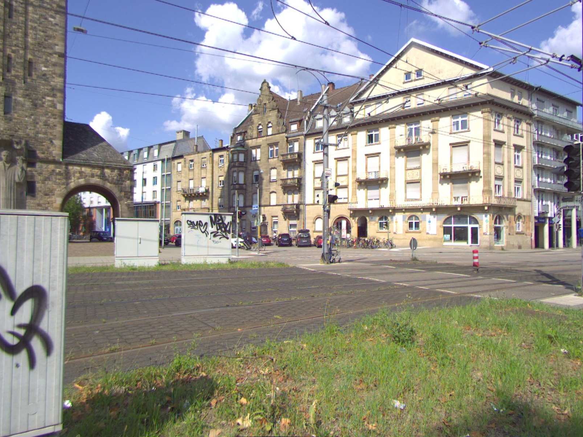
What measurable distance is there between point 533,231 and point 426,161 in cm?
2339

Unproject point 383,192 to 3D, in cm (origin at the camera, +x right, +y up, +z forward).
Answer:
(1151, 316, 4580)

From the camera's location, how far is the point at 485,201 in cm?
3872

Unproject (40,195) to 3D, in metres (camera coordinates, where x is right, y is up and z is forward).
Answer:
(-19.36, 1.75, 26.89)

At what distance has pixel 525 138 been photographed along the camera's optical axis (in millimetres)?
44226

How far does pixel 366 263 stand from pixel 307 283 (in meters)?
6.29

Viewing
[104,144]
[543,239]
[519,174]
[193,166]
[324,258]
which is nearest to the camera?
[324,258]

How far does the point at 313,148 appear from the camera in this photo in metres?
51.6

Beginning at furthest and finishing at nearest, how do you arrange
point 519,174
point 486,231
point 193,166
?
point 193,166, point 519,174, point 486,231

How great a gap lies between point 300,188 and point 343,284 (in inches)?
1711

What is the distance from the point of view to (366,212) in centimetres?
4688

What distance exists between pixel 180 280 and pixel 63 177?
78.6 ft

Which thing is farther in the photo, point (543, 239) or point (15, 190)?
point (543, 239)

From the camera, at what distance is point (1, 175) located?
2519 centimetres

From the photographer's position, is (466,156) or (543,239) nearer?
(466,156)

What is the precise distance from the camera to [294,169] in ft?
175

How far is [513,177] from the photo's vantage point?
42.9 metres

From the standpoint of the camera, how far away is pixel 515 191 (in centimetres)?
4350

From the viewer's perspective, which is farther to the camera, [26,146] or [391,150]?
[391,150]

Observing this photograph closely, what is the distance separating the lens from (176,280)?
9.67 metres

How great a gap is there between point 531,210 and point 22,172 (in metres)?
52.9

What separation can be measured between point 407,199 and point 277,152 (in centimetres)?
2072

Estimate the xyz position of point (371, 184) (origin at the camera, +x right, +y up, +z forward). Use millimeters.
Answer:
(10308, 4269, 46819)
